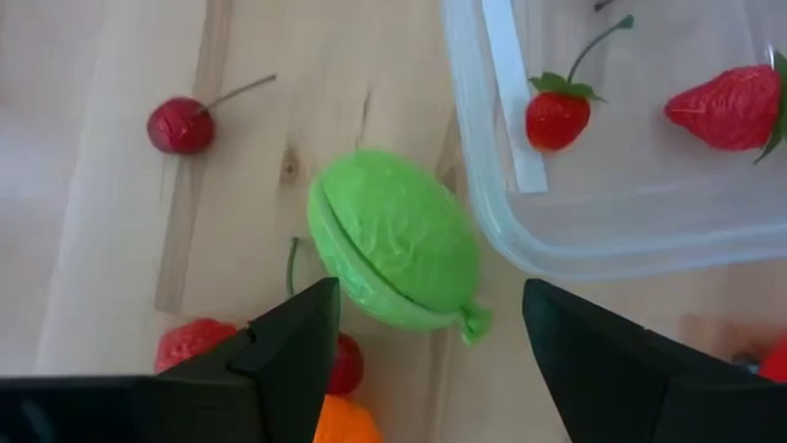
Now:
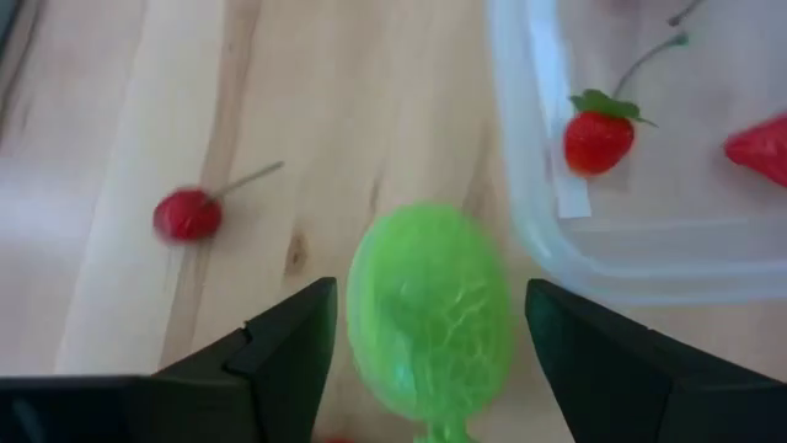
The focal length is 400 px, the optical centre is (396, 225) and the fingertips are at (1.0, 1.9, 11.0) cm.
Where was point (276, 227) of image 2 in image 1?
[267, 141]
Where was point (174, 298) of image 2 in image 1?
[170, 208]
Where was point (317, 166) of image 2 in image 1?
[309, 81]
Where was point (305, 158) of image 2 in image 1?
[295, 71]
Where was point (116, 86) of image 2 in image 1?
out of view
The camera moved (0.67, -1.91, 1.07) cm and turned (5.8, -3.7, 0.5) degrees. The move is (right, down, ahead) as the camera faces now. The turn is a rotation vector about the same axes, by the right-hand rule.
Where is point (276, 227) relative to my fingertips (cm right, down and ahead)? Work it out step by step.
Match in image 1: (267, 141)
Lens distortion: small
With the camera's turn undone = (267, 141) rotated by (-5.8, 3.7, -0.5) degrees = (296, 185)
Parallax in y = 185 - 227 = -42 px
Pixels from centre = 185 - 225 = -40 px
Depth = (focal length · move down - pixels from centre · move ahead) / parallax = (400 · (-1.91) - (-40) · 1.07) / (-42) = (-764 - (-42.8)) / (-42) = -721.2 / (-42) = 17.2 cm
Right of the camera = (x - centre x) · depth / focal length = (276 - 396) · 17.2 / 400 = -5.2 cm
Down from the camera = (y - centre y) · depth / focal length = (227 - 225) · 17.2 / 400 = 0.1 cm
From the fingertips = (right, down, depth) - fingertips = (-5.2, 0.1, 17.2) - (1.0, 1.9, 11.0) = (-6.2, -1.8, 6.2) cm
Would closing now pinch that exact spot? no
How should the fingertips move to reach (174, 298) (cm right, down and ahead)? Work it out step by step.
Match in image 1: (170, 208)
Lens distortion: small
With the camera's turn undone = (170, 208) rotated by (-5.8, 3.7, -0.5) degrees = (203, 250)
Parallax in y = 250 - 298 = -48 px
Pixels from centre = 250 - 225 = 25 px
Depth = (focal length · move down - pixels from centre · move ahead) / parallax = (400 · (-1.91) - 25 · 1.07) / (-48) = (-764 - 26.75) / (-48) = -790.75 / (-48) = 16.5 cm
Right of the camera ≈ -9.3 cm
Down from the camera ≈ 3.1 cm
From the fingertips = (right, down, depth) - fingertips = (-9.3, 3.1, 16.5) - (1.0, 1.9, 11.0) = (-10.3, 1.2, 5.5) cm
Would closing now pinch that exact spot? no
